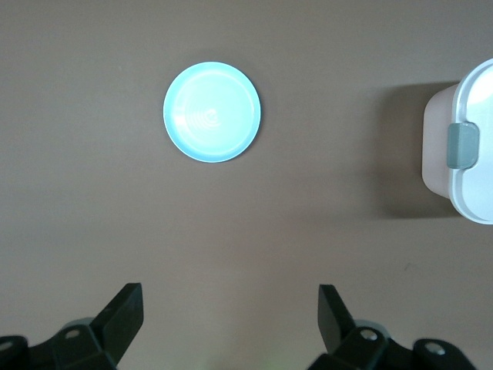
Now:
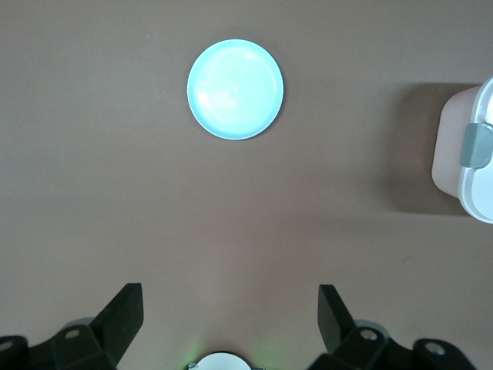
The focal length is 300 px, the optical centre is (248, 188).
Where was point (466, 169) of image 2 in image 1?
[454, 171]
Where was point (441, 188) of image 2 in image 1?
[433, 191]
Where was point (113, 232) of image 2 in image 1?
[103, 267]
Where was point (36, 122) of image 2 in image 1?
[16, 163]
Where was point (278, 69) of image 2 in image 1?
[253, 87]
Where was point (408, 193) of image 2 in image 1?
[401, 198]
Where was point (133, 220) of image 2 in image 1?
[123, 253]
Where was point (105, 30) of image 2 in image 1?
[76, 66]
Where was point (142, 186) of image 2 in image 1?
[128, 217]
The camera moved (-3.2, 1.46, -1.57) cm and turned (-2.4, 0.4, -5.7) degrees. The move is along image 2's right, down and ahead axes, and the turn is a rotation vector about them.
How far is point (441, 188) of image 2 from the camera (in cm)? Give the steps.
Same point in image 1: (433, 191)
Lens distortion: small
With the camera's turn undone = (433, 191) rotated by (2.4, -0.4, 5.7) degrees = (429, 197)
Disparity in x = 429 - 441 = -12 px
Pixels from centre = 429 - 248 = 181 px
Depth = (focal length × move right - pixels from centre × move ahead) / disparity = (300 × (-3.2) - 181 × (-1.57)) / (-12) = (-960 - (-284.17)) / (-12) = -675.83 / (-12) = 56.3 cm
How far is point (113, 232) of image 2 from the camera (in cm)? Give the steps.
Same point in image 1: (103, 267)
Lens distortion: small
With the camera's turn undone = (103, 267) rotated by (2.4, -0.4, 5.7) degrees = (95, 239)
Disparity in x = 95 - 113 = -18 px
Pixels from centre = 95 - 248 = -153 px
Depth = (focal length × move right - pixels from centre × move ahead) / disparity = (300 × (-3.2) - (-153) × (-1.57)) / (-18) = (-960 - 240.21) / (-18) = -1200.21 / (-18) = 66.7 cm
